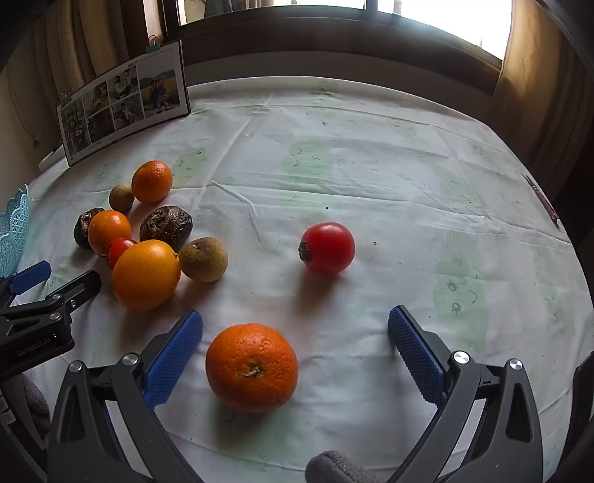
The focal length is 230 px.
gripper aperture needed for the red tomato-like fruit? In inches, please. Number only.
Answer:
1.2
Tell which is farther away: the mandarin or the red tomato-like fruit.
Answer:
red tomato-like fruit
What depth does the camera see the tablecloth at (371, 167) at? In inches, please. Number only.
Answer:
7.4
